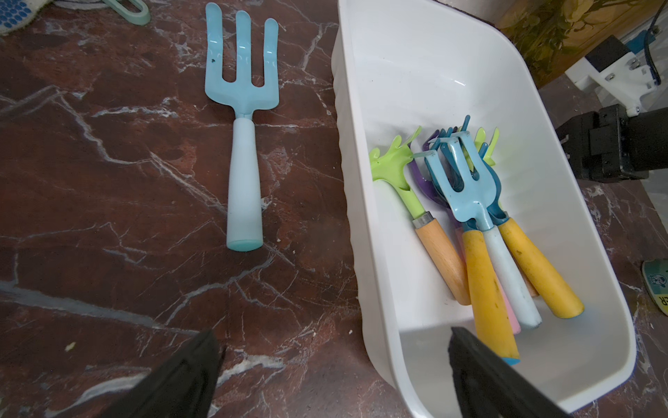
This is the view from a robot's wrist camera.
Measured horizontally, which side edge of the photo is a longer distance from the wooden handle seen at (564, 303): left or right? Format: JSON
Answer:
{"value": "left"}
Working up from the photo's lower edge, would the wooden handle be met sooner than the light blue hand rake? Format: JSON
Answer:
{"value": "yes"}
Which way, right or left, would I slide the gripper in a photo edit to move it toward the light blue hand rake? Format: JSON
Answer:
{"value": "left"}
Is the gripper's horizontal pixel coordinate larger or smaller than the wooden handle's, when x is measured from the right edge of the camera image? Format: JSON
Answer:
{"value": "larger"}
